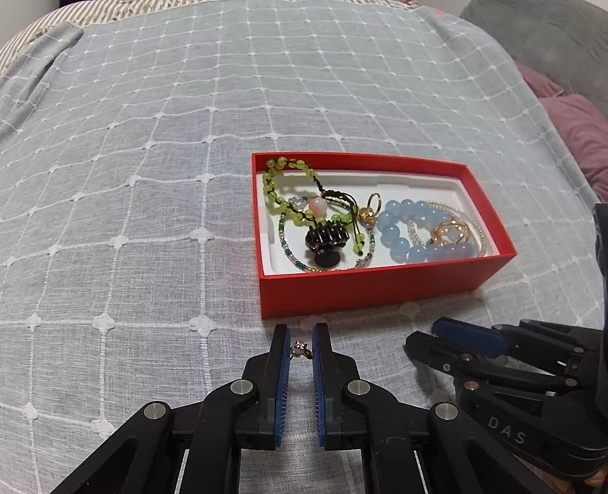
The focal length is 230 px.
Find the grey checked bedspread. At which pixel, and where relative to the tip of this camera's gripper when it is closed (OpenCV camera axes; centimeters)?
(152, 190), offset (-13.9, -9.3, 9.2)

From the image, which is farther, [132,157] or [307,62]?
[307,62]

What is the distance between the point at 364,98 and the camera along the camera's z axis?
0.398 meters

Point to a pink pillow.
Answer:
(578,125)

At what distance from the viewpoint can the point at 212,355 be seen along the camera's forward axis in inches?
6.04

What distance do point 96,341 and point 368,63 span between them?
0.649 metres

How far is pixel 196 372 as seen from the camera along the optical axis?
0.478 feet

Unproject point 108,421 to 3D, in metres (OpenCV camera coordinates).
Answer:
(-0.120, 0.102, 0.115)

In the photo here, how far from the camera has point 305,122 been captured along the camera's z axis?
31.3 cm

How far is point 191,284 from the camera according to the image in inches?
6.99

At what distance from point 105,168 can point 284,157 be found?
8.53 inches

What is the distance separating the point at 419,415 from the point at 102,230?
252 mm

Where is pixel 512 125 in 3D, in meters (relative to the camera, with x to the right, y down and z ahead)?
(0.448, -0.279, 0.425)

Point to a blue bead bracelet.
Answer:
(395, 236)

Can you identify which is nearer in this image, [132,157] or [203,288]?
[203,288]

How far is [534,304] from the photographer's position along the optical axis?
199mm

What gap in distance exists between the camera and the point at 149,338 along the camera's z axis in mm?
151

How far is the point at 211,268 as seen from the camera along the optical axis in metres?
0.187

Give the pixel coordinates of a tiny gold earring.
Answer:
[300, 348]

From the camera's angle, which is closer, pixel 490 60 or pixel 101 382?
pixel 101 382

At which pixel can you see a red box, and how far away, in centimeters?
(380, 289), 16.0 centimeters

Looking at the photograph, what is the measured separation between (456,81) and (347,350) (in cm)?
65.8

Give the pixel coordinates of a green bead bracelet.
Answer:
(281, 179)
